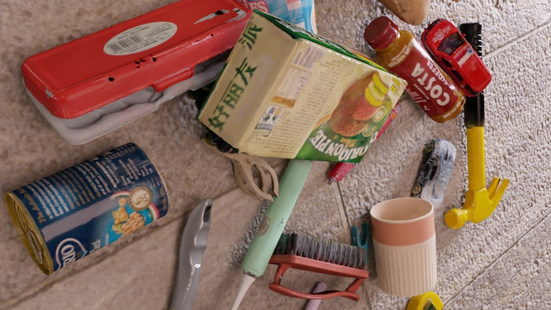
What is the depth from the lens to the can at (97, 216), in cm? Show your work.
Edges: (21, 240), (158, 171)
Actual size across the line of sight ≈ 13.2 cm
Apparent size = √((158 − 21)² + (240 − 171)²) = 153 px
Focal length ≈ 630 px
Depth = focal length × actual size / apparent size = 630 × 13.2 / 153 = 54.4 cm
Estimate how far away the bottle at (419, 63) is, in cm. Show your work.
Edges: (370, 22), (457, 115)
Actual size across the line of sight ≈ 16.6 cm
Apparent size = √((457 − 370)² + (115 − 22)²) = 127 px
Depth = focal length × actual size / apparent size = 630 × 16.6 / 127 = 82.3 cm
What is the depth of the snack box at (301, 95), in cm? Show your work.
Edges: (225, 62), (375, 136)
Actual size across the line of sight ≈ 16.8 cm
Apparent size = √((375 − 225)² + (136 − 62)²) = 167 px
Depth = focal length × actual size / apparent size = 630 × 16.8 / 167 = 63.4 cm
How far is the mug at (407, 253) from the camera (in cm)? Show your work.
Edges: (400, 197), (408, 297)
Actual size across the line of sight ≈ 13.3 cm
Apparent size = √((408 − 400)² + (297 − 197)²) = 100 px
Depth = focal length × actual size / apparent size = 630 × 13.3 / 100 = 83.8 cm
